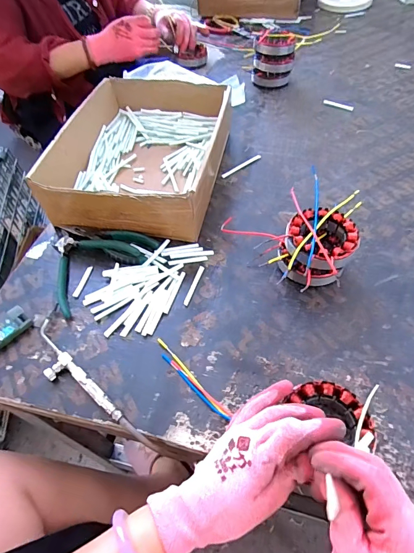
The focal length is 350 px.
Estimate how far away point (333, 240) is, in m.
0.422
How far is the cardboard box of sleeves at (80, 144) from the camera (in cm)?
59.2
